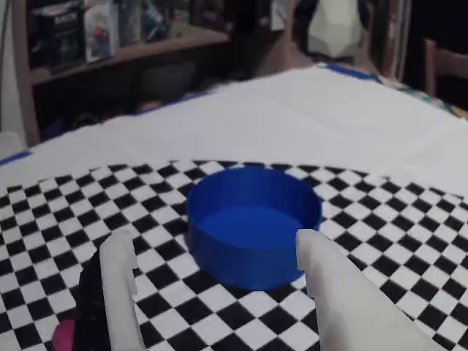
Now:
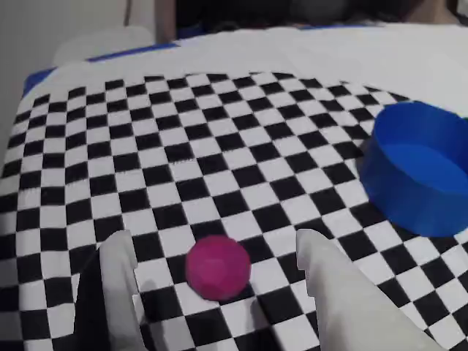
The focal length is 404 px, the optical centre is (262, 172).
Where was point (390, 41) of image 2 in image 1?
[221, 107]
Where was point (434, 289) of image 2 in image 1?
[276, 335]
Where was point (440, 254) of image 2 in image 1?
[278, 303]
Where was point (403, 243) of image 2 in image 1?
[237, 301]
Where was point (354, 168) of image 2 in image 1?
[183, 242]
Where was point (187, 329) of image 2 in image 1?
out of view
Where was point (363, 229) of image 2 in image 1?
[196, 295]
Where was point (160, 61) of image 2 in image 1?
[18, 171]
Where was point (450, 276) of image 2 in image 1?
[291, 321]
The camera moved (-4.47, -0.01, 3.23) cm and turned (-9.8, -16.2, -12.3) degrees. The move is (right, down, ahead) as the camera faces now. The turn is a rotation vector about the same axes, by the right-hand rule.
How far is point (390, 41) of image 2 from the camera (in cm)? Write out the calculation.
Match in image 1: (221, 107)
Lens distortion: too large to triangulate
Depth ≈ 48.1 cm
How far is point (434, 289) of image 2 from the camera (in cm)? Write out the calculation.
Match in image 1: (276, 335)
Lens distortion: too large to triangulate
Depth ≈ 21.4 cm
